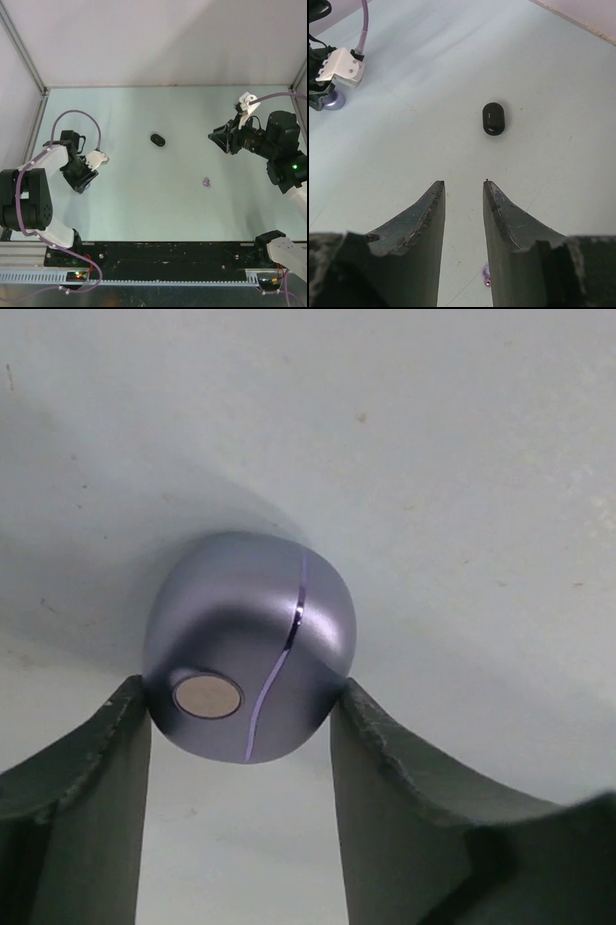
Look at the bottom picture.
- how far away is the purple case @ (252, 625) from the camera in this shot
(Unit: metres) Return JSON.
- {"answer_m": 0.114}
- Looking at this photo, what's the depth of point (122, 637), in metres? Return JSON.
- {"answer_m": 0.147}
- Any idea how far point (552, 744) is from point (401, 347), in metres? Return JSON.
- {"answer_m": 0.144}
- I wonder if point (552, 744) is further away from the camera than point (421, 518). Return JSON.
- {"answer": true}
